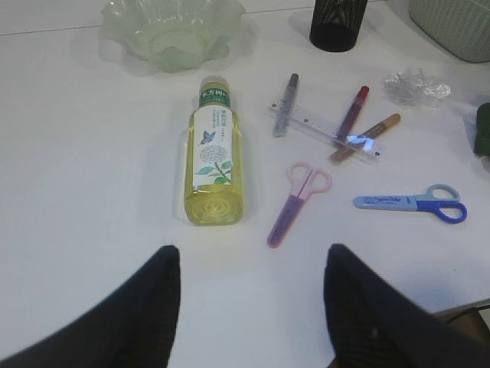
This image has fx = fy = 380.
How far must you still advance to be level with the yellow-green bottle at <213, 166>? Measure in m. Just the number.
0.257

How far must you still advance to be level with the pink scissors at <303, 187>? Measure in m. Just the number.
0.307

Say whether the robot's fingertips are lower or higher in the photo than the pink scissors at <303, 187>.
lower

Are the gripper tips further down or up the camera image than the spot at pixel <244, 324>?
up

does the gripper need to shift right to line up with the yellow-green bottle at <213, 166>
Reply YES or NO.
NO

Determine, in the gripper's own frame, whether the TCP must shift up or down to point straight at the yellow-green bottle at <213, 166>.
down

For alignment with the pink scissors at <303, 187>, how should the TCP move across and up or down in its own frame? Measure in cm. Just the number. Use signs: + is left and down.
[-6.4, 10.1]

